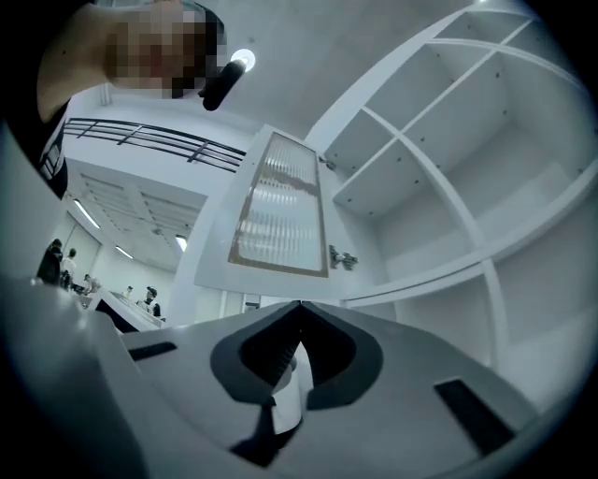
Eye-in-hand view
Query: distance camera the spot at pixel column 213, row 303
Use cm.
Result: 518 cm
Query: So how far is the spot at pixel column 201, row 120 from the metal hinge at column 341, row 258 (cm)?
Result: 435 cm
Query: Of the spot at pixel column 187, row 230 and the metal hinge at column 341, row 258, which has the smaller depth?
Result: the metal hinge at column 341, row 258
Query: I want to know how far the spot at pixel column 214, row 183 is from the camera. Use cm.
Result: 155 cm
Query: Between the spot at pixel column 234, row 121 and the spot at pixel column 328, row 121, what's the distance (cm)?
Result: 276 cm
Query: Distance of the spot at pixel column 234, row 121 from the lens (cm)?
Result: 275 cm
